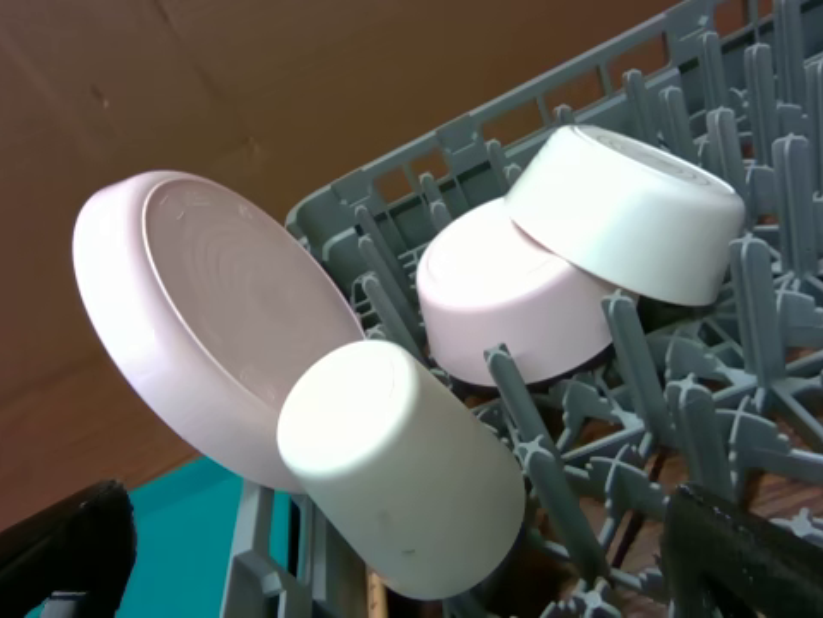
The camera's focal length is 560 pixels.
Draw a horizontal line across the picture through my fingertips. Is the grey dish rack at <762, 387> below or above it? In the picture, the grey dish rack at <762, 387> is above the fingertips.
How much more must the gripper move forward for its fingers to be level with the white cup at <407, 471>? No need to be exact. Along where the gripper points, the separation between its tips and the white cup at <407, 471> is 7 cm.
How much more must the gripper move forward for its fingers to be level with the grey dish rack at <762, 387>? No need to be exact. Along where the gripper points, the separation between its tips and the grey dish rack at <762, 387> is 14 cm.
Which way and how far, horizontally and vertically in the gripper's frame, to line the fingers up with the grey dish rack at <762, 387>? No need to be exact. The alignment correction needed for the grey dish rack at <762, 387> in the gripper's frame is 16 cm right and 6 cm down.
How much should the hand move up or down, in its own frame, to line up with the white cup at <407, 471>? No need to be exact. The up/down move of the end effector in its own frame that lines it up with the white cup at <407, 471> is 5 cm down.
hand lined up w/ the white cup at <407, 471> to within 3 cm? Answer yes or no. No.
